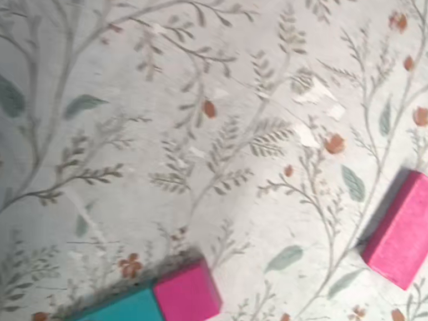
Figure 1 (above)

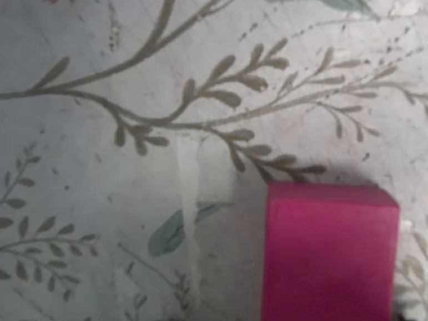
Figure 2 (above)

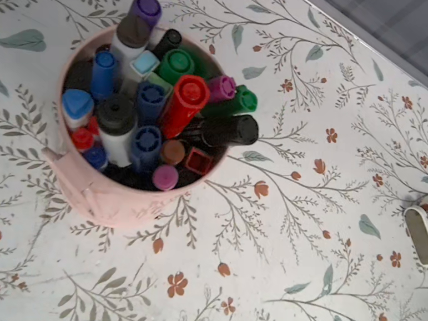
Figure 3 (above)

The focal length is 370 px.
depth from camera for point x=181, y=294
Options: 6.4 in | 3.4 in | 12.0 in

12.0 in

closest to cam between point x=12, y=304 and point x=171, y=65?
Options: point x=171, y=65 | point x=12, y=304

point x=171, y=65

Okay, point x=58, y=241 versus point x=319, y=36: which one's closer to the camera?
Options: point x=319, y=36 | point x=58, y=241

point x=58, y=241

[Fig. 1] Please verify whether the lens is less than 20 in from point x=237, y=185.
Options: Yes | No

Yes

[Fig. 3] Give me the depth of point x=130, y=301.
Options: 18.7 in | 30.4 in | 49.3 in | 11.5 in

11.5 in

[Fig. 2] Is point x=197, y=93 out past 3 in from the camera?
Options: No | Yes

Yes

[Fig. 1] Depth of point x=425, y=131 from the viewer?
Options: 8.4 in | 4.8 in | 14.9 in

8.4 in

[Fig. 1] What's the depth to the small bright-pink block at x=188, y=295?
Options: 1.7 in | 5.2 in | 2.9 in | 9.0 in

9.0 in

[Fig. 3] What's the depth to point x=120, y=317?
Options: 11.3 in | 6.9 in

11.3 in

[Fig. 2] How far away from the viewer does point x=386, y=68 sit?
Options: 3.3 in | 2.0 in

3.3 in

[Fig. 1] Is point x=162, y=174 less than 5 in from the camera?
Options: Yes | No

No

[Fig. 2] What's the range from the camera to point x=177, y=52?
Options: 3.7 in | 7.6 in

3.7 in

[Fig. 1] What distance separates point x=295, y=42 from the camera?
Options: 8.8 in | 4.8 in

8.8 in

